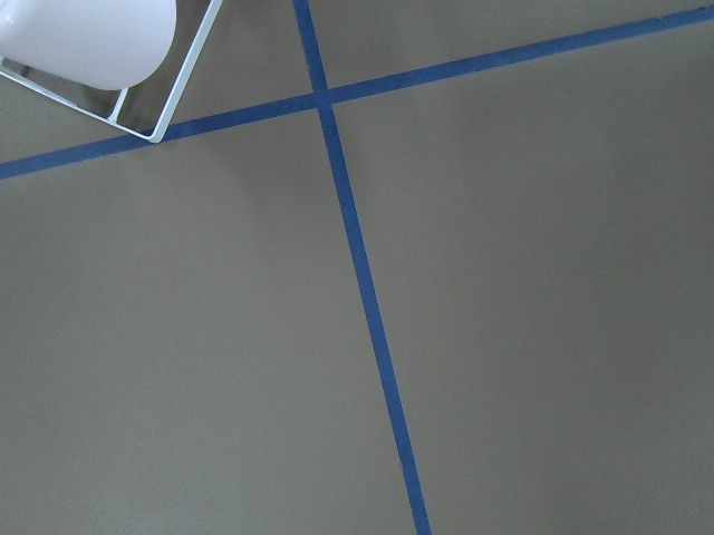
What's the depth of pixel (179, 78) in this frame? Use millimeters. Somewhere near 328 mm.
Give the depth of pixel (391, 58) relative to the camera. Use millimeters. 342 mm from the camera.
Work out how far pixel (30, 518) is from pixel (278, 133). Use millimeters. My estimate is 309 mm.
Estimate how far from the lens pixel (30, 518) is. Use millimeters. The camera is 348 mm from pixel (30, 518).
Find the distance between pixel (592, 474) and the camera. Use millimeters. It's about 366 mm away.
